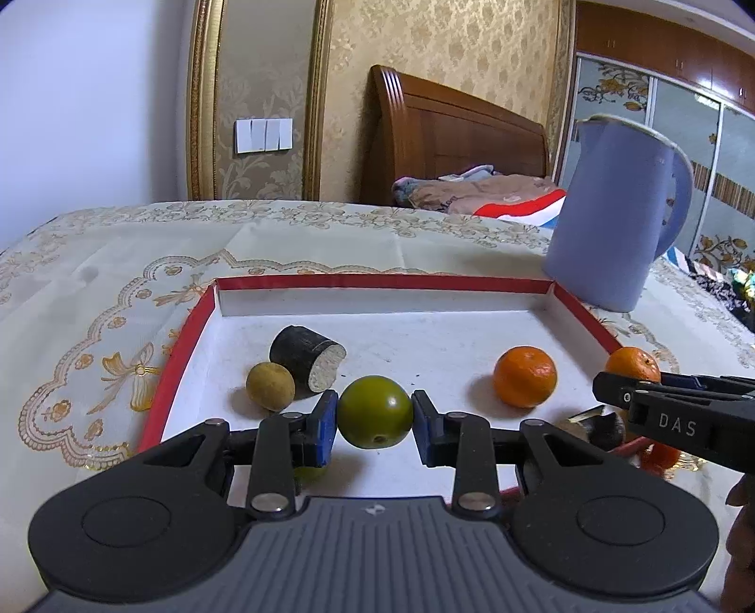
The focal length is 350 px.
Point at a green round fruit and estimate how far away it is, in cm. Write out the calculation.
Position in the image: (373, 416)
Endpoints: (374, 375), (374, 448)
Size in the image = 448 - 375 = 73 px
Real size ≈ 3.1 cm
Distance = focal length * real size / size in the image = 350 * 3.1 / 73 = 14.9 cm
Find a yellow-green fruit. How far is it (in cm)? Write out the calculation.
Position in the image: (271, 386)
Endpoints: (248, 374), (293, 397)
Size in the image = sqrt((293 - 248)^2 + (397 - 374)^2) = 51 px
Real size ≈ 2.9 cm
Distance = focal length * real size / size in the image = 350 * 2.9 / 51 = 19.9 cm
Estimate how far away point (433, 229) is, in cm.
52.2
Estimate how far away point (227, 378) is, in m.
0.220
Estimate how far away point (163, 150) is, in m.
0.724
